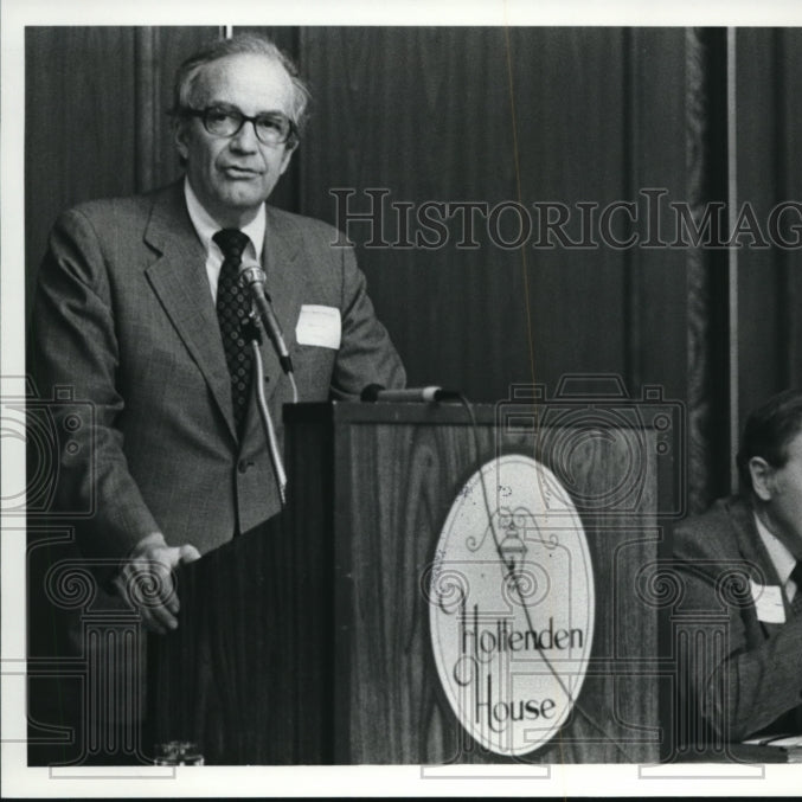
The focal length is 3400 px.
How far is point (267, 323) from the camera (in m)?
8.352
